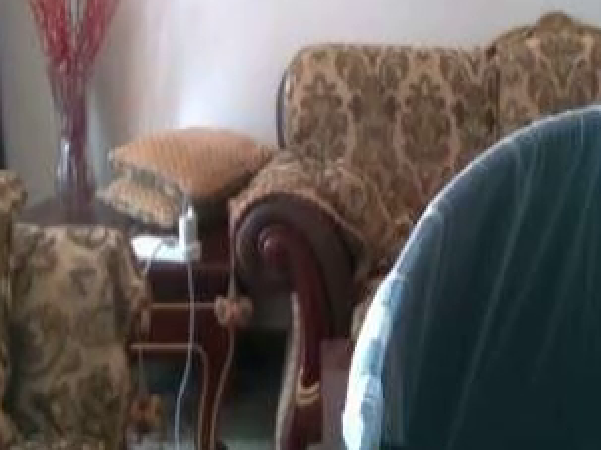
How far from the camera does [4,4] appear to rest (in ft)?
8.523

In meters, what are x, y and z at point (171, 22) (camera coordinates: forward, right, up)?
(2.579, -0.507, 0.599)

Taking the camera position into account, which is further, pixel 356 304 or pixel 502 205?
pixel 356 304

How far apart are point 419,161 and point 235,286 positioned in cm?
82.4

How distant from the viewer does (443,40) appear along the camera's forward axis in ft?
8.352

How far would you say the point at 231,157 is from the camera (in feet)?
7.317

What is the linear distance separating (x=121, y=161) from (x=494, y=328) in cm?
205.2

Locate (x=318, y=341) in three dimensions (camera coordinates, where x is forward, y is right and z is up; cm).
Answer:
(176.0, 4.9, -23.9)

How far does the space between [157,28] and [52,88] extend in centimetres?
43.9

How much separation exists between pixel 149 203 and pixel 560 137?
6.586ft

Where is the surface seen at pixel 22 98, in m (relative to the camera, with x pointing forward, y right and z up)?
(2.647, -1.119, 0.384)

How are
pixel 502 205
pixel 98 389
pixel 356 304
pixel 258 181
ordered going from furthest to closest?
1. pixel 258 181
2. pixel 356 304
3. pixel 98 389
4. pixel 502 205

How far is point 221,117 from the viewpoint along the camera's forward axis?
8.582 feet

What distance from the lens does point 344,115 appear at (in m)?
2.281

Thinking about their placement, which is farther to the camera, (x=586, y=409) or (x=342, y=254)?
(x=342, y=254)

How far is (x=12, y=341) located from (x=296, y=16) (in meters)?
1.651

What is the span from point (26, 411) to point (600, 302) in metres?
1.119

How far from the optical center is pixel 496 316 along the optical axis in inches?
10.70

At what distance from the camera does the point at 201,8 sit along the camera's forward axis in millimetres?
2569

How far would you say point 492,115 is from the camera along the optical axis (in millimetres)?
2297

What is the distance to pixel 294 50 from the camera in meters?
2.569

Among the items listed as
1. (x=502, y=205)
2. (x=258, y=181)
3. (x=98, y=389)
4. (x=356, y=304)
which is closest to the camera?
(x=502, y=205)

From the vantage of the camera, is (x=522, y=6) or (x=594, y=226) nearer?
(x=594, y=226)
